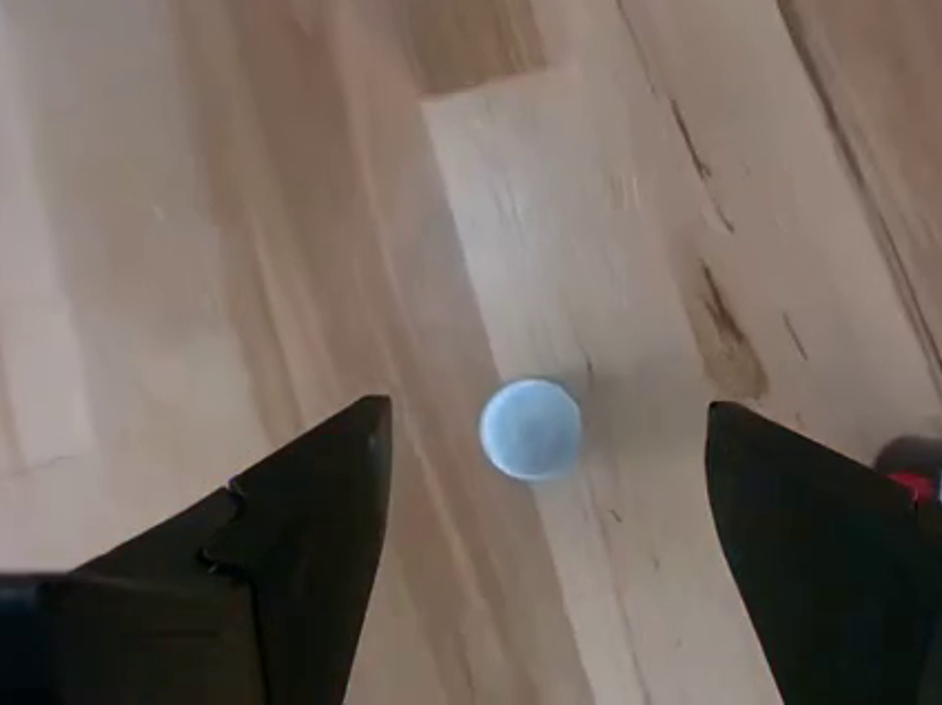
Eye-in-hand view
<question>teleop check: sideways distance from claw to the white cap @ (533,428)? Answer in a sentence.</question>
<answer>Lining my fingers up with the white cap @ (533,428) takes a sideways move of 4 millimetres left.</answer>
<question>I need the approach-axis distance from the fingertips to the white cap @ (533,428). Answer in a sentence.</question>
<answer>Along the tool axis, the white cap @ (533,428) sits beyond the tool tip by 7 millimetres.</answer>
